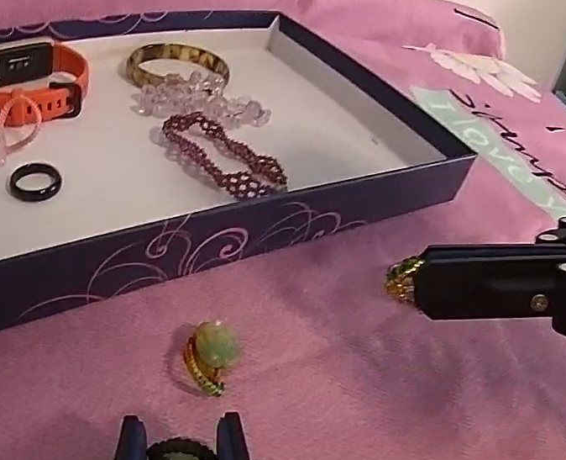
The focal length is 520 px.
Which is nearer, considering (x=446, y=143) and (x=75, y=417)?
(x=75, y=417)

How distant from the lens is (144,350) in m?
0.15

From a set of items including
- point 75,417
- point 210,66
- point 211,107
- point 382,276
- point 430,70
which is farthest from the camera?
point 430,70

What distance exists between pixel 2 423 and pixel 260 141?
0.19 m

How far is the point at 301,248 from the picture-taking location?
0.21 meters

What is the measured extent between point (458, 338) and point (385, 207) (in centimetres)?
6.9

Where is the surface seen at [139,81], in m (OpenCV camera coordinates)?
(-0.078, -0.085, 0.277)

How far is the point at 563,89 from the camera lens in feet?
2.94

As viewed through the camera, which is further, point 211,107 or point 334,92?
point 334,92

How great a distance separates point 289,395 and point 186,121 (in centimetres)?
14.6

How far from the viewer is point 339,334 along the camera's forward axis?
0.18 metres

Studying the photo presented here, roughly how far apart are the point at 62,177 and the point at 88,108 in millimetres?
61

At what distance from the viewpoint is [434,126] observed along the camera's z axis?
0.921 feet

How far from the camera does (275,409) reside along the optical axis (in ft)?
0.50

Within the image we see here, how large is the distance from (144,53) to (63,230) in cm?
16.5

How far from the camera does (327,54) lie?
1.091 ft

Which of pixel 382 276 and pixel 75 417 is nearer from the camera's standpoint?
pixel 75 417

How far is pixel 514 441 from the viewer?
0.17 metres

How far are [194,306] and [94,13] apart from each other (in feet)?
0.90

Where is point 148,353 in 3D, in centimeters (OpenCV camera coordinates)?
(-4.2, 3.9, 15.5)

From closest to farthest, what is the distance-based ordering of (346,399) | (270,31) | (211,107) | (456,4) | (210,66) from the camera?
(346,399) < (211,107) < (210,66) < (270,31) < (456,4)

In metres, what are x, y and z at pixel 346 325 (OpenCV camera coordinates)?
(0.024, 0.034, 0.189)

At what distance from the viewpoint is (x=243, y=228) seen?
7.21 inches
